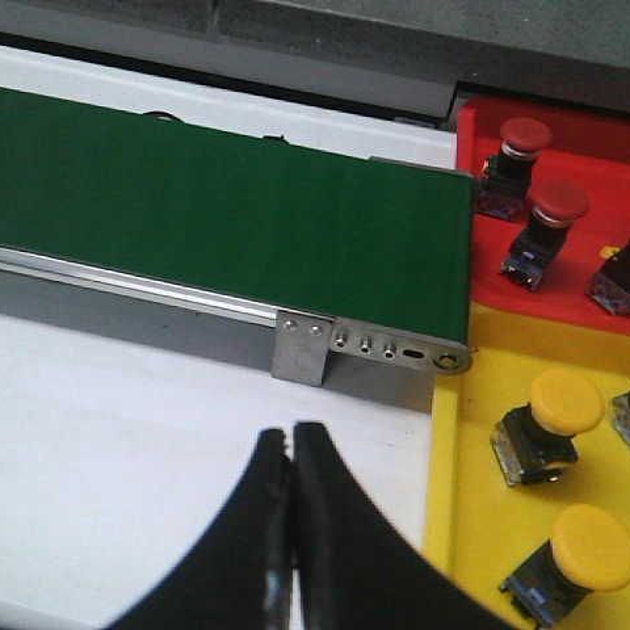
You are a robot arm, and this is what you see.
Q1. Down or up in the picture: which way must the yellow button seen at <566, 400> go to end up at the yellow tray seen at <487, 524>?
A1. down

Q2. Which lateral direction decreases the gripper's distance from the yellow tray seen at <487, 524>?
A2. right

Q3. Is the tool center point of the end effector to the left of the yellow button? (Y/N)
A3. Y

